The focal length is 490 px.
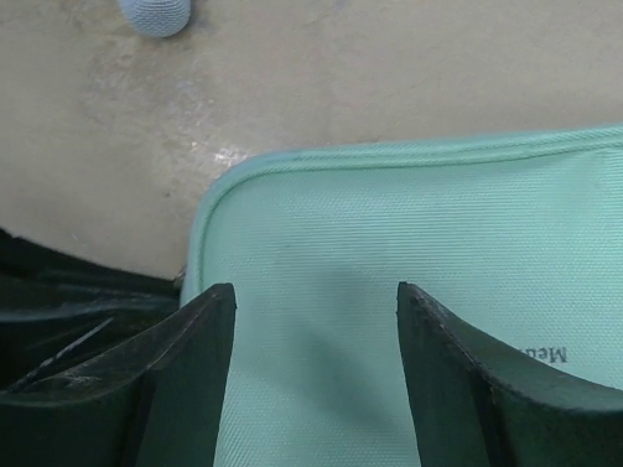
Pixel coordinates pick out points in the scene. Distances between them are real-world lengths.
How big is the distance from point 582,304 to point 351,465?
0.365ft

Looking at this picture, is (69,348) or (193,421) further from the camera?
(69,348)

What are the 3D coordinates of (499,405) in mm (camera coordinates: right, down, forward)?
(26, 24, 67)

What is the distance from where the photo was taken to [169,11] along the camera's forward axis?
29.3 cm

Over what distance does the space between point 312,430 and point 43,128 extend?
0.902 feet

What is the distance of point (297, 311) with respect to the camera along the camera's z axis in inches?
8.00

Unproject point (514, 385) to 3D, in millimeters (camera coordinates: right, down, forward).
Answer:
(30, 23, 72)

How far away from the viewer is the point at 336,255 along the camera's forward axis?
0.669ft

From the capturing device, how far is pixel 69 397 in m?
0.063

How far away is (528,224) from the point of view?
19.4 cm

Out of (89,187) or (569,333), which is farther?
(89,187)

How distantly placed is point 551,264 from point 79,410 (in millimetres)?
183

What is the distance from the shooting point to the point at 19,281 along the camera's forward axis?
17.6 centimetres

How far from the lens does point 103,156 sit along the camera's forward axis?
1.064ft

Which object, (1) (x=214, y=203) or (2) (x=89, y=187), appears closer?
(1) (x=214, y=203)

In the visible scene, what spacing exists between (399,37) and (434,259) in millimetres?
169

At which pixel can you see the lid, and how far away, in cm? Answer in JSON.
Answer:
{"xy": [470, 242], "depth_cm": 19.7}

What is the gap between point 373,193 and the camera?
20.5cm
